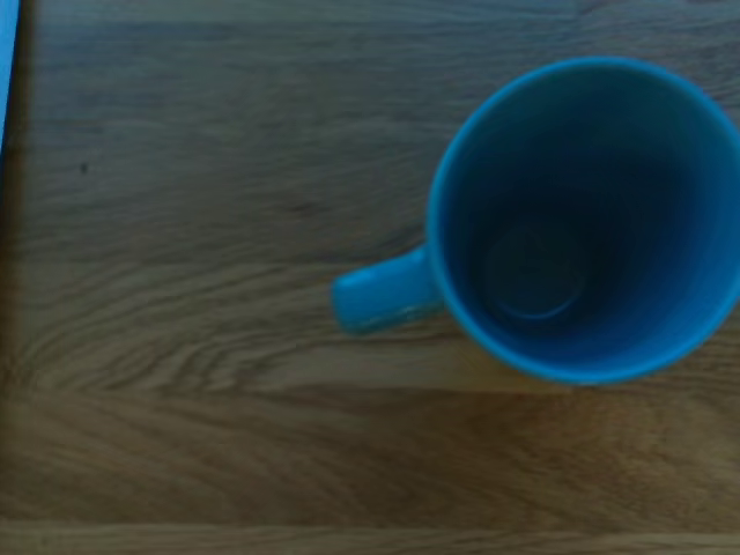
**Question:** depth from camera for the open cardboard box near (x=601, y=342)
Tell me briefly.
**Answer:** I don't see an open cardboard box.

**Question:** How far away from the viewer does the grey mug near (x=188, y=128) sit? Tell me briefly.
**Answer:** I can't spot any grey mug.

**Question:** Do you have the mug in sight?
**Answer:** yes

